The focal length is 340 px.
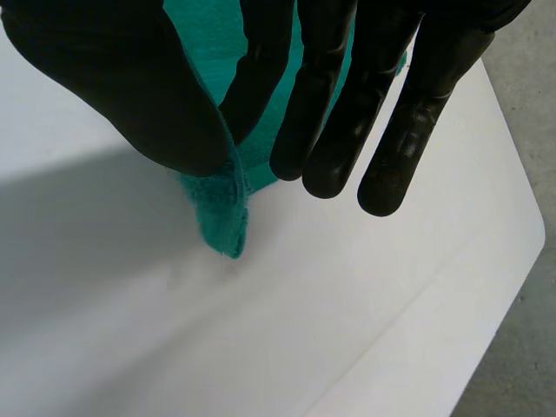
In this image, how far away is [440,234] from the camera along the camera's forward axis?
0.412 meters

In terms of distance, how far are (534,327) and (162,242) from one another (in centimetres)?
86.3

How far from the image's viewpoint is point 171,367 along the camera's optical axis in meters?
0.197

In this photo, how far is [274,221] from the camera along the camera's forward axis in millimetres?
266

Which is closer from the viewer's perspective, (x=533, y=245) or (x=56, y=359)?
(x=56, y=359)

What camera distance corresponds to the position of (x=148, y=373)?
0.618 feet

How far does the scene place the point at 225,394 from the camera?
0.701 feet

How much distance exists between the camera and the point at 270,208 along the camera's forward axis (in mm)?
266

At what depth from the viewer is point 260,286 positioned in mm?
245

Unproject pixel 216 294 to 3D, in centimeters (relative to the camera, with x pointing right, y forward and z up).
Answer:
(-3.8, 22.3, -5.8)

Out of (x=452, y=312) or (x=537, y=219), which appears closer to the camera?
(x=452, y=312)

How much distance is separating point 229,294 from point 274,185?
0.092 meters

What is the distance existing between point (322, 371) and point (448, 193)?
0.994ft

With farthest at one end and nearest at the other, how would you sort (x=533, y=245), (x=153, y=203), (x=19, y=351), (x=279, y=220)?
(x=533, y=245) → (x=279, y=220) → (x=153, y=203) → (x=19, y=351)

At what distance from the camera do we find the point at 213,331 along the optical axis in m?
0.217

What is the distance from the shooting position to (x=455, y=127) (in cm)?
51.3

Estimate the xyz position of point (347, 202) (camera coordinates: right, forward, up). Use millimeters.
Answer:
(69, 324, 3)

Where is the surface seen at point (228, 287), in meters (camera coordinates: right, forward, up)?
(-0.031, 0.230, -0.055)

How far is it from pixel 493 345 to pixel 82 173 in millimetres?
977

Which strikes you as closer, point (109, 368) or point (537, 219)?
point (109, 368)

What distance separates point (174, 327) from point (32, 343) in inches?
2.73

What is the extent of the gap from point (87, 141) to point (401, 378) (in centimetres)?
32.4

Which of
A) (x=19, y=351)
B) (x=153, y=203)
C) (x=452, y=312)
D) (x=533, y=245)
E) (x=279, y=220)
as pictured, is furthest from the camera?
(x=533, y=245)
